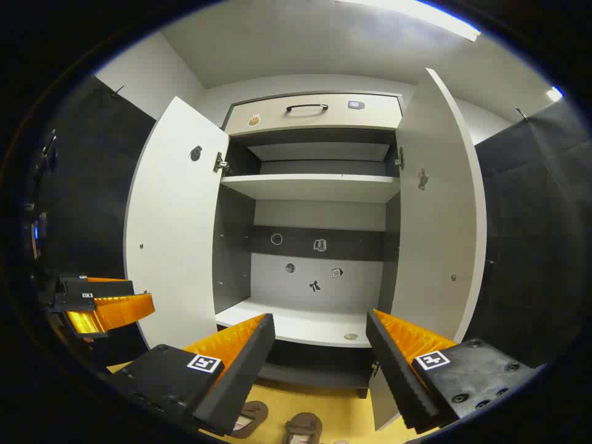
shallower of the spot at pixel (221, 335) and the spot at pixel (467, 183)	spot at pixel (221, 335)
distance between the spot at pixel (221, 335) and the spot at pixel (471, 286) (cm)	22.2
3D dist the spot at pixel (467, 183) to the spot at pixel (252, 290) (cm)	77.6
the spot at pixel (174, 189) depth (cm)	36.0
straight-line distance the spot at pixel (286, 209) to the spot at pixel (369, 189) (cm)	33.9
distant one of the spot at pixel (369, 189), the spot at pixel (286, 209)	spot at pixel (286, 209)
